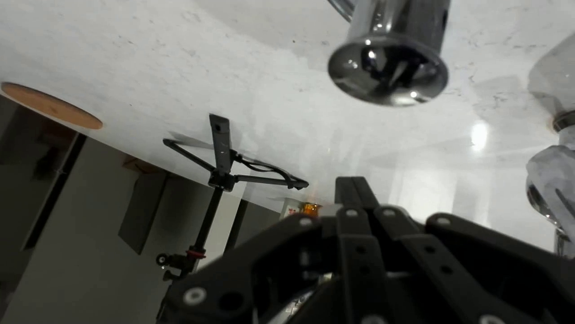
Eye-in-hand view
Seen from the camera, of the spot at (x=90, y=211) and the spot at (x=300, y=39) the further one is the spot at (x=90, y=211).
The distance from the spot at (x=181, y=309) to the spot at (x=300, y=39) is 202 mm.
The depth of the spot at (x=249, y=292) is 88 mm.
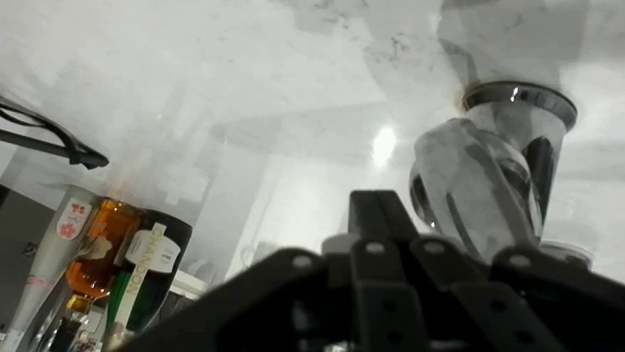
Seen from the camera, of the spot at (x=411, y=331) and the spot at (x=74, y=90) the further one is the spot at (x=74, y=90).
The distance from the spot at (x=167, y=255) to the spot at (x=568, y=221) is 632 mm.
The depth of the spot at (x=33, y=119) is 545 mm.
